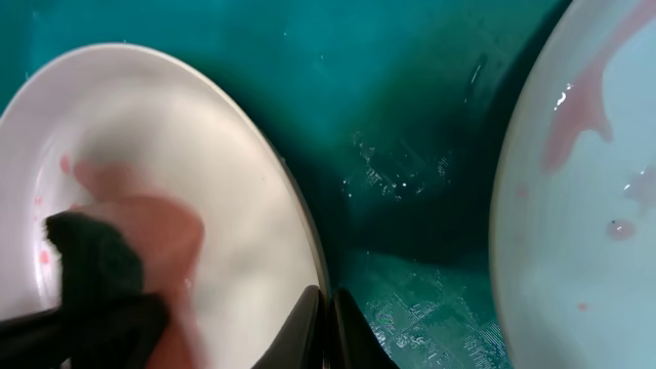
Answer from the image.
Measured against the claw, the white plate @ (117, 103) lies left.
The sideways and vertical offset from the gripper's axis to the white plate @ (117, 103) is 8.6 cm to the left and 4.5 cm up.
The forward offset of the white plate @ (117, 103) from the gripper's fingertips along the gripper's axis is 6.6 cm.
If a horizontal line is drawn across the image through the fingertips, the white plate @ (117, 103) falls above it.
